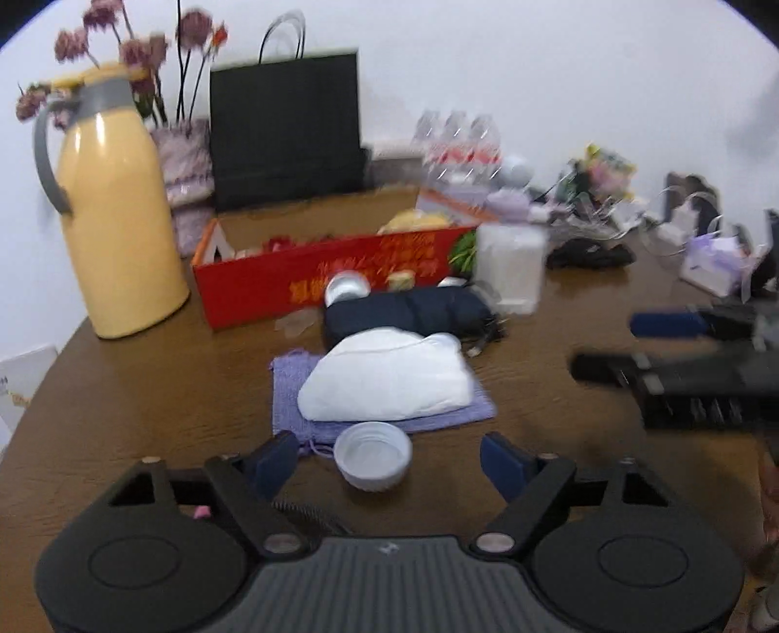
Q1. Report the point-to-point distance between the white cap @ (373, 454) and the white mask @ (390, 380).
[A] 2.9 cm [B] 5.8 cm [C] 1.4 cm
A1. B

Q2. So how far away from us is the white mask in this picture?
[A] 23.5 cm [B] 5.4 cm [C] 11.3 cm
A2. A

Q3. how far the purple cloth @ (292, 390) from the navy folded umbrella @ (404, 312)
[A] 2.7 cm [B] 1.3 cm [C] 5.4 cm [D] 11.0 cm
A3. D

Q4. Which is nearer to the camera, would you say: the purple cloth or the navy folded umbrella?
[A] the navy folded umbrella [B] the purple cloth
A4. B

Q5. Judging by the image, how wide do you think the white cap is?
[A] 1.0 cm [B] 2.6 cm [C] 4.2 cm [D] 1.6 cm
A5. C

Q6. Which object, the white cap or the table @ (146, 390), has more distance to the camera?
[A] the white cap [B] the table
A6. B

